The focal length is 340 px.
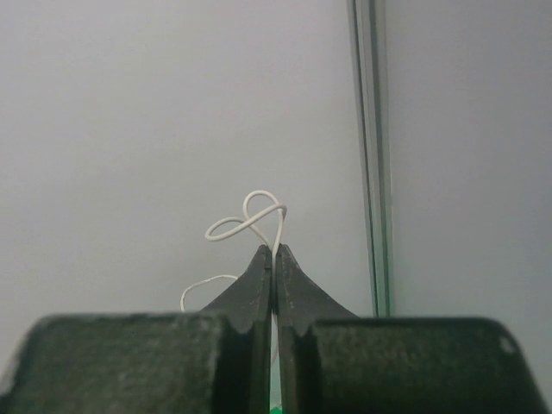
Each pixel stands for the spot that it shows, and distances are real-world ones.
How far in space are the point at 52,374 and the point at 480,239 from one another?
16.16 inches

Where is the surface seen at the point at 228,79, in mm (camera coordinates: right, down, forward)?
(-58, -156, 396)

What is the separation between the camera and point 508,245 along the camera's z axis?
0.330 meters

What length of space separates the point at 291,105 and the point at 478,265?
291mm

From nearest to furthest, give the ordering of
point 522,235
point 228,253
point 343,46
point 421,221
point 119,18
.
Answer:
1. point 522,235
2. point 119,18
3. point 343,46
4. point 421,221
5. point 228,253

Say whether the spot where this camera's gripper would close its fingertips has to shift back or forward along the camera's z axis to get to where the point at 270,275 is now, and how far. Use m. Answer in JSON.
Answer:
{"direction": "back", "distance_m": 0.042}

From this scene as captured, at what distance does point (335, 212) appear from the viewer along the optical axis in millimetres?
524

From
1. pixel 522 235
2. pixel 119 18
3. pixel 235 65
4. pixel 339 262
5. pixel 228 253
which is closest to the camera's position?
pixel 522 235

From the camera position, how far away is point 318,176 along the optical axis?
48.8cm

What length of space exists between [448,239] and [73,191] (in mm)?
454

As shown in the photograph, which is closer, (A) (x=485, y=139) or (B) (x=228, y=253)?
(A) (x=485, y=139)

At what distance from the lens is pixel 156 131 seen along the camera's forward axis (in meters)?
0.395

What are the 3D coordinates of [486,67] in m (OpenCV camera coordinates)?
(0.186, -0.128, 0.296)

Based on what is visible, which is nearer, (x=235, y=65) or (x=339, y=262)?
(x=235, y=65)

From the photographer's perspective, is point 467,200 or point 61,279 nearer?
point 467,200

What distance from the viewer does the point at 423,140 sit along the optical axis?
400 millimetres

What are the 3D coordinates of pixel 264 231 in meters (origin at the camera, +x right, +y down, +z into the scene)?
(-0.019, 0.030, 0.503)

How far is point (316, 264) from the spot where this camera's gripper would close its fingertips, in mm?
420

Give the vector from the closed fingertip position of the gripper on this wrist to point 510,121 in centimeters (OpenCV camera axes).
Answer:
(20.5, -9.6, 14.1)

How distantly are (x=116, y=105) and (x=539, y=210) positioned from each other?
16.92 inches

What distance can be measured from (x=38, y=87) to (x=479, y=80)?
1.420 feet

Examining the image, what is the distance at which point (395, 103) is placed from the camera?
1.397ft

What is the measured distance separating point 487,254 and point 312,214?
0.235 metres

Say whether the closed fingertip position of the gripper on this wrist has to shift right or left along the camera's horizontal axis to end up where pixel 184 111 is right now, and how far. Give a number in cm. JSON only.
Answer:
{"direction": "left", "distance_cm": 10.8}

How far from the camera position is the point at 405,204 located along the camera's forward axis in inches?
18.67

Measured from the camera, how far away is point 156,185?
1.381ft

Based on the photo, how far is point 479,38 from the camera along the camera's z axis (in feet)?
0.968
